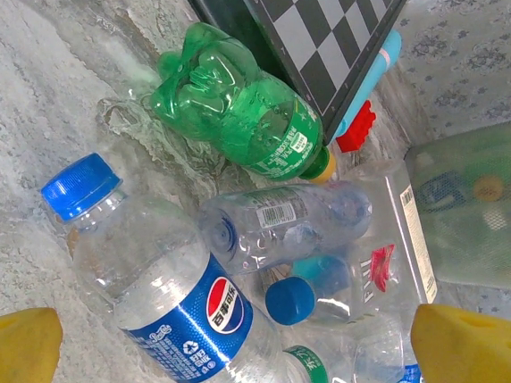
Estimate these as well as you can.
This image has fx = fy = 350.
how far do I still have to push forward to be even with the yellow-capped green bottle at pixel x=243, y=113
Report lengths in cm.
That'd be 12.3 cm.

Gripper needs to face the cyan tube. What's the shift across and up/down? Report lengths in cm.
16.0 cm to the right and 3.0 cm up.

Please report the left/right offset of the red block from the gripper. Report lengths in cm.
For the red block: 13.3 cm to the right.

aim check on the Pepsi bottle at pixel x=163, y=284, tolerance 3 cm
Nope

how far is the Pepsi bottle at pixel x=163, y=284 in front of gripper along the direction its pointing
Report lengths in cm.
Approximately 5.0 cm.

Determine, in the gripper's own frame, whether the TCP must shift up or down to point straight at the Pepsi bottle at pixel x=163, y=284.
To aim directly at the Pepsi bottle at pixel x=163, y=284, the end effector must shift, in its own frame, down.

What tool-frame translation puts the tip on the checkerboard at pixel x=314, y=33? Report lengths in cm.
6.6 cm to the right, 6.8 cm up and 25.0 cm forward, gripper frame.

